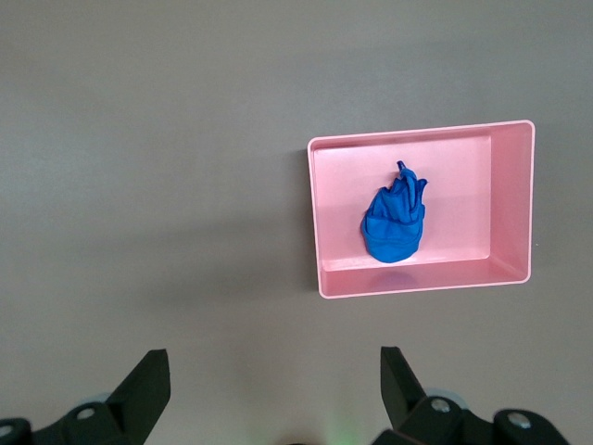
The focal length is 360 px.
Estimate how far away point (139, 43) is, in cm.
57.3
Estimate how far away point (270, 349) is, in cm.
67.0
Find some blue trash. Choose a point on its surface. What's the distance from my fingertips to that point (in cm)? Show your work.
Where the fingertips would meet: pixel (275, 354), depth ≈ 16.4 cm
Blue trash: pixel (393, 222), depth ≈ 59.8 cm
Forward = object depth − fingertip depth = 59.8 − 16.4 = 43.4 cm
Right of the fingertips ≈ 16.8 cm
Down from the fingertips ≈ -6.1 cm
Straight-line distance = √(forward² + right² + down²) = √(43.4² + 16.8² + (-6.1)²) = 46.9 cm
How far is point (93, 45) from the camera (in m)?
0.57
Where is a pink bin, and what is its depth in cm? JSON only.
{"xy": [514, 209], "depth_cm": 54.9}
